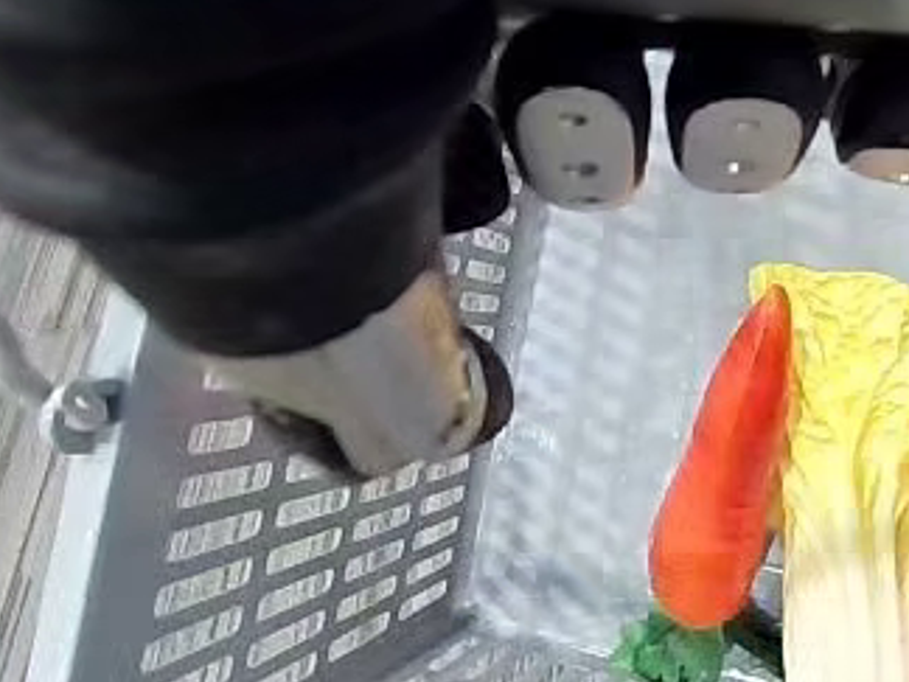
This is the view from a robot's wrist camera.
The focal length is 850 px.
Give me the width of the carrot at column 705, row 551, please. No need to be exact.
1 in
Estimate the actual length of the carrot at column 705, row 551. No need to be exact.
4 in
